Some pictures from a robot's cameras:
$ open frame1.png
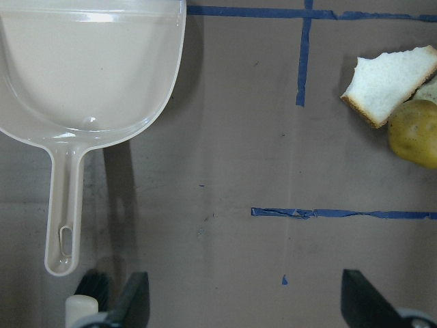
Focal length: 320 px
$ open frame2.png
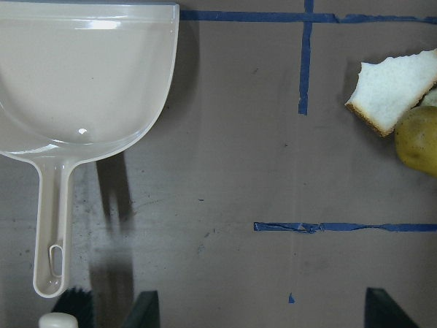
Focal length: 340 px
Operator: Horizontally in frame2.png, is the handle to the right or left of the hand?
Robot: left
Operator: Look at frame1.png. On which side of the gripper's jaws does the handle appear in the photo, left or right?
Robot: left
